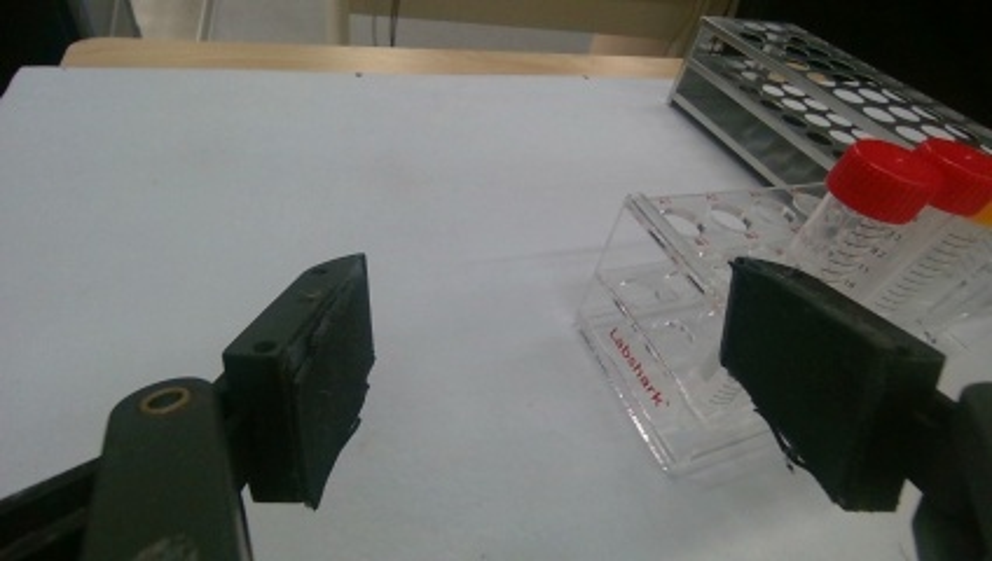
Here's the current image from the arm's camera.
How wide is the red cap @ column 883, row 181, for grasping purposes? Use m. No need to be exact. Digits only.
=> 0.02
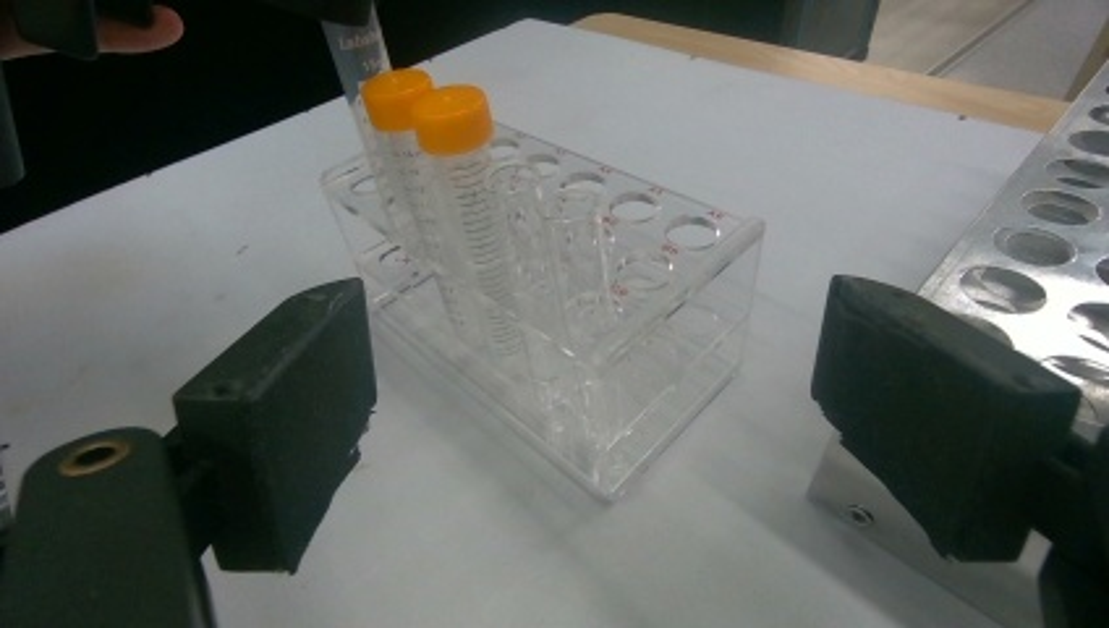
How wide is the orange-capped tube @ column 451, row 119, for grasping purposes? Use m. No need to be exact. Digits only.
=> 0.02
